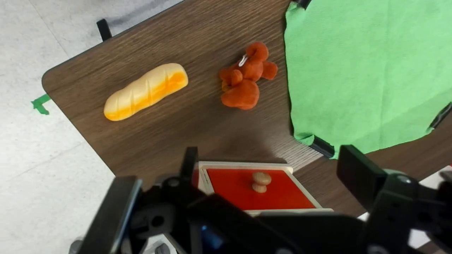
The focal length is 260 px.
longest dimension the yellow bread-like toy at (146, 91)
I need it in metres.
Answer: Approximately 0.101m.
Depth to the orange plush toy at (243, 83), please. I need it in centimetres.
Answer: Approximately 29.6cm.
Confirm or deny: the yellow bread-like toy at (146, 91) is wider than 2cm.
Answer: Yes.
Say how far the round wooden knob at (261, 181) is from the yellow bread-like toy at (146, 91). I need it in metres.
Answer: Approximately 0.168m.
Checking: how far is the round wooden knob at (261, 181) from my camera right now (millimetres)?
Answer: Approximately 310mm.
